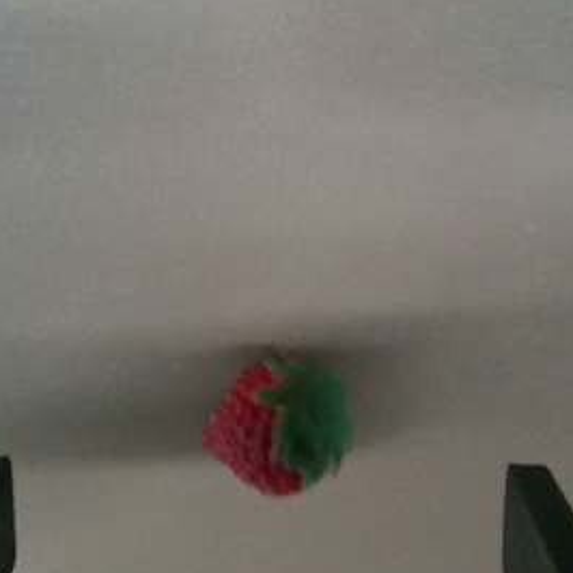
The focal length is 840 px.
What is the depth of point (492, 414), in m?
0.213
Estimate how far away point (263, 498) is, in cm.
22.0
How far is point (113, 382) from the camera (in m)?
0.211
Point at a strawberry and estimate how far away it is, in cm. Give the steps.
Position in the image: (278, 427)
Edge pixels: (244, 481), (326, 373)
Size in the image = sqrt((326 - 244)^2 + (481 - 373)^2) = 136 px
Actual size ≈ 3.1 cm
Depth = focal length * actual size / size in the image = 840 * 3.1 / 136 = 19.1 cm
